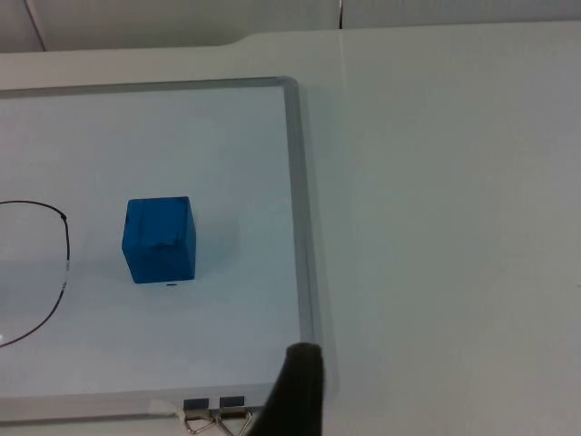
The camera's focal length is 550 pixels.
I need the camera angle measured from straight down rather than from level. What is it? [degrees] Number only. 42
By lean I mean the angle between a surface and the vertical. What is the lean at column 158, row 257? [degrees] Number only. 2
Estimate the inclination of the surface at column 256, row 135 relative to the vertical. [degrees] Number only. 89
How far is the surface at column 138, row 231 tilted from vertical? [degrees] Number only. 90
